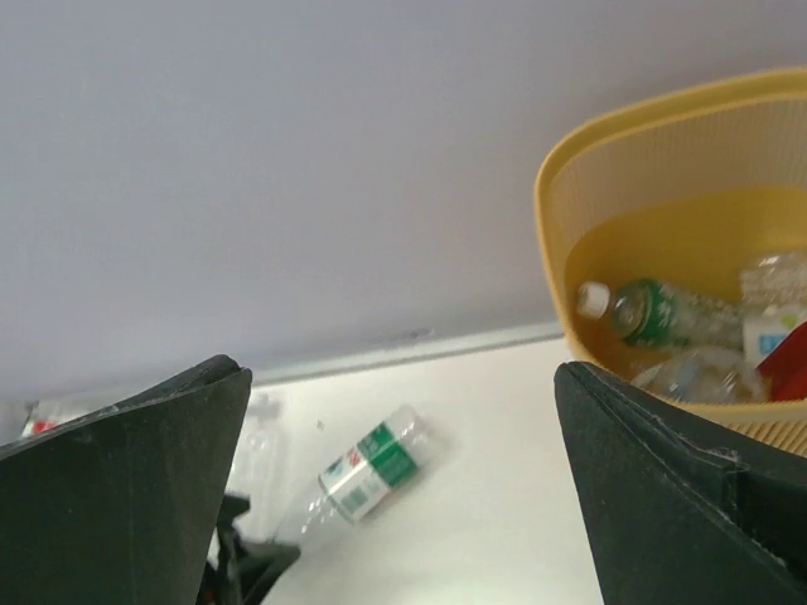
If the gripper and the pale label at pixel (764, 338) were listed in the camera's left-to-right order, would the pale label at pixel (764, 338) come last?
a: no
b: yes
b
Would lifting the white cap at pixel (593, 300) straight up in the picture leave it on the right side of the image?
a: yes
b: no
a
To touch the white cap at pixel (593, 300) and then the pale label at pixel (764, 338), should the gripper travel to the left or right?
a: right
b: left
a
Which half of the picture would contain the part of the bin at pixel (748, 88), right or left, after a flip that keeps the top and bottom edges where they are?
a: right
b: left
b
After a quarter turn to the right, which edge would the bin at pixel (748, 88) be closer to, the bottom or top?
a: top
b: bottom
b
